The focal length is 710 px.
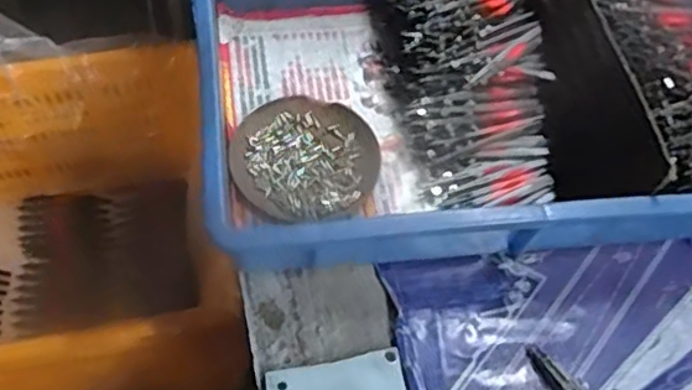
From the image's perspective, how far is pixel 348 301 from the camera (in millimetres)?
510

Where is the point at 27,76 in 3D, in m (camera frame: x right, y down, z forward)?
(-0.360, -0.135, 0.766)

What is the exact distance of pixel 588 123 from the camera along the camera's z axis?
0.580 meters

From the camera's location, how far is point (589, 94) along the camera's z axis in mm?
578

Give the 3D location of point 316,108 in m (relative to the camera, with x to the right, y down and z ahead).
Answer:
(-0.025, -0.071, 0.582)

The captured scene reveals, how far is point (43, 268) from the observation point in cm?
92.2

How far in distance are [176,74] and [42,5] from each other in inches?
36.77

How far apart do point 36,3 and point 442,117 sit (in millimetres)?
1320

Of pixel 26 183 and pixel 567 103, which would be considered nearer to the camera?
pixel 567 103

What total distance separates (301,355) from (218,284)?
0.213 meters

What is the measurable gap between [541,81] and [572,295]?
172 millimetres

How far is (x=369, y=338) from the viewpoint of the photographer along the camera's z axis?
0.500 metres

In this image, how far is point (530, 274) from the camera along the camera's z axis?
544 millimetres

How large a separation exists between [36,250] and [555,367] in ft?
2.328

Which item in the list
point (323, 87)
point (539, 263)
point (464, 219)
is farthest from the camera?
point (323, 87)

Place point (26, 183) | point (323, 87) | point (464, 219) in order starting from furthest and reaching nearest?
point (26, 183) → point (323, 87) → point (464, 219)

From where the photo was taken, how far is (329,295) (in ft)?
1.674

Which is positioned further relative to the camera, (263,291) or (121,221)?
(121,221)

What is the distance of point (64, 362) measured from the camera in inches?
25.47

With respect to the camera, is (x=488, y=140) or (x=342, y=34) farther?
(x=342, y=34)

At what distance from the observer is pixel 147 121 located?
876mm

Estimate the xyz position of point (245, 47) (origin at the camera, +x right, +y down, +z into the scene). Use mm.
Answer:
(-90, -131, 622)

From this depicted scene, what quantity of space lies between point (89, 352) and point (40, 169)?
1.268ft
